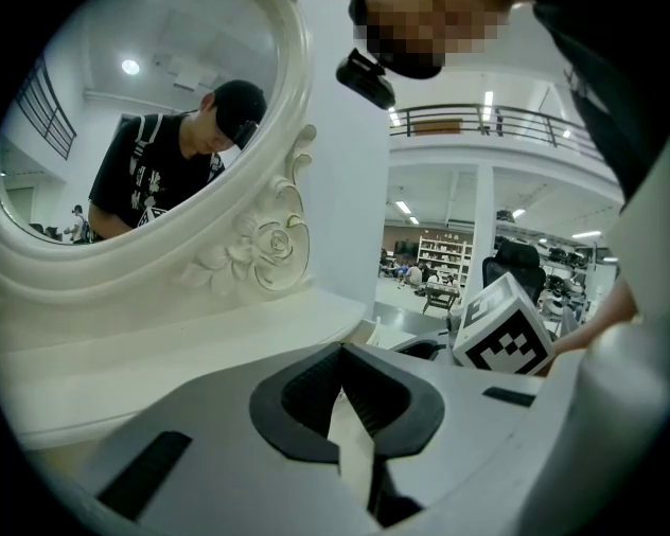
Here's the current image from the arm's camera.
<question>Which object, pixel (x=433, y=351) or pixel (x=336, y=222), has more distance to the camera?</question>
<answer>Pixel (x=336, y=222) is further.</answer>
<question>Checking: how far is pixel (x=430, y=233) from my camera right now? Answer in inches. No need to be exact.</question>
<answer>158 in, roughly.</answer>
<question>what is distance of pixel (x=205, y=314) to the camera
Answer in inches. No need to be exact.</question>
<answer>Approximately 7 in.</answer>
